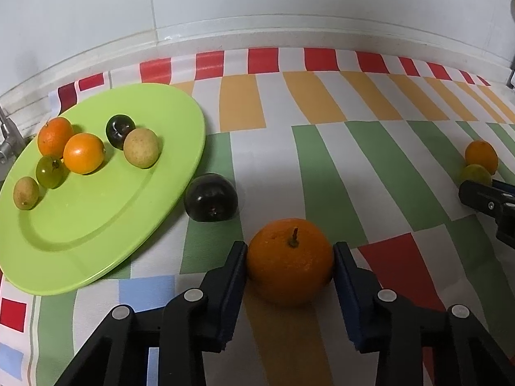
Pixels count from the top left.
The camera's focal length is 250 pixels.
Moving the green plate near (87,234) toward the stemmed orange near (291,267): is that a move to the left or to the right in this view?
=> right
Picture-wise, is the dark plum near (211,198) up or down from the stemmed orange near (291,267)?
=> up
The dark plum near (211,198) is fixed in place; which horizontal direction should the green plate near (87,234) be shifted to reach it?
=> right
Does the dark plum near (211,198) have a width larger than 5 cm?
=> no
